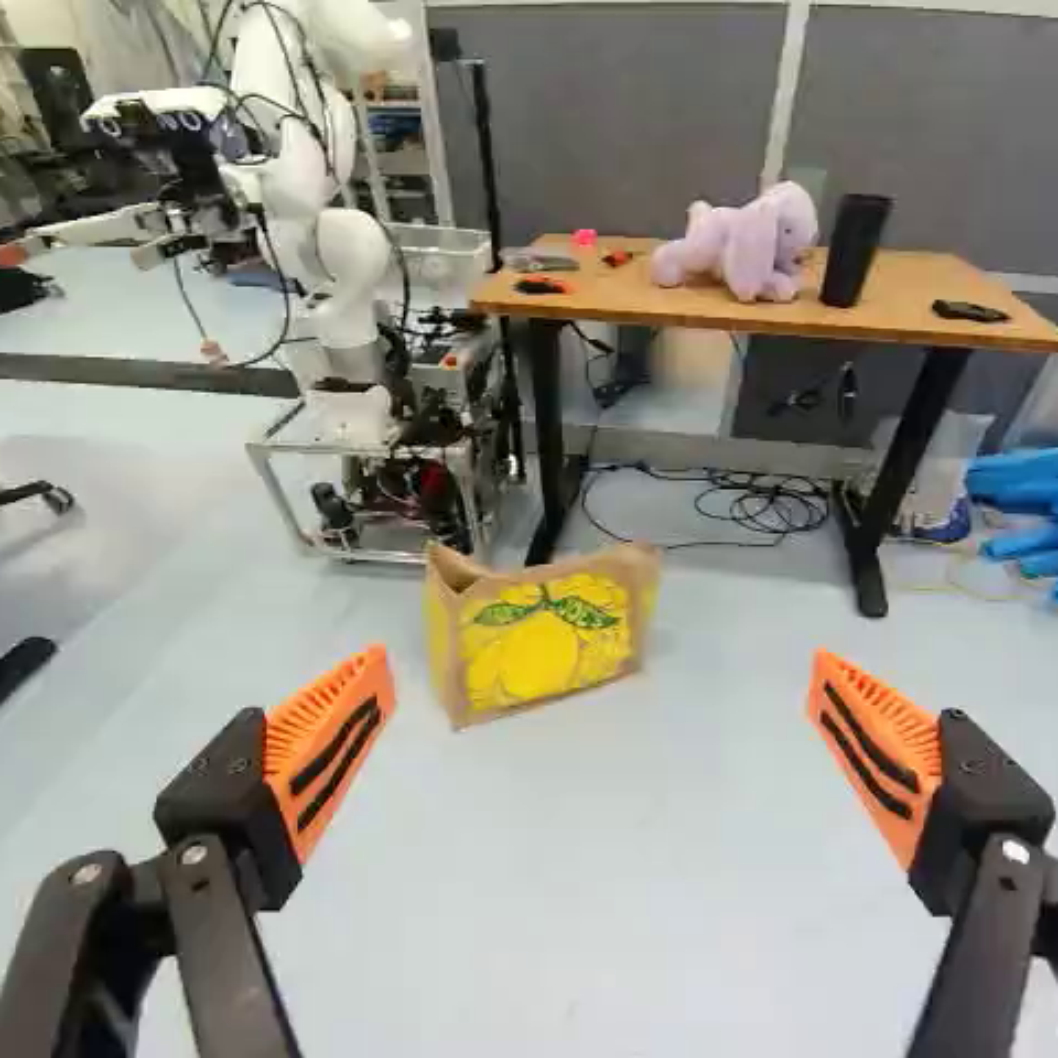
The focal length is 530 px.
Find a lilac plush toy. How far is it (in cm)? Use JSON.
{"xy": [748, 247], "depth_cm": 93.6}
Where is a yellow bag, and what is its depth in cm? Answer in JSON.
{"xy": [523, 638], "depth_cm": 107.8}
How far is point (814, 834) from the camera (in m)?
0.938
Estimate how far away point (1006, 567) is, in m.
1.471
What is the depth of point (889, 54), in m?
1.113
